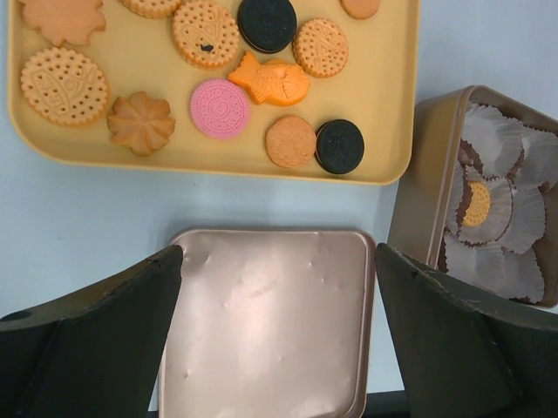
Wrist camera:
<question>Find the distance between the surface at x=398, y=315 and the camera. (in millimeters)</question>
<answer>Looks like 120mm.</answer>
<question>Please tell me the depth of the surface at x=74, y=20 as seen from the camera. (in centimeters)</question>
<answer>I'd estimate 20.7cm.</answer>
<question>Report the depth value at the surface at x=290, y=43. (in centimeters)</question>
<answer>27.4cm or so.</answer>
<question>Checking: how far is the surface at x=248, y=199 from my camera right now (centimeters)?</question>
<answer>Roughly 27.3cm.</answer>
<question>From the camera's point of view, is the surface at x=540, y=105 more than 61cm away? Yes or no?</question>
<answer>No</answer>
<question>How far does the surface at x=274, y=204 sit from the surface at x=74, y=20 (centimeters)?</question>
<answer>Straight line: 18.1cm.</answer>
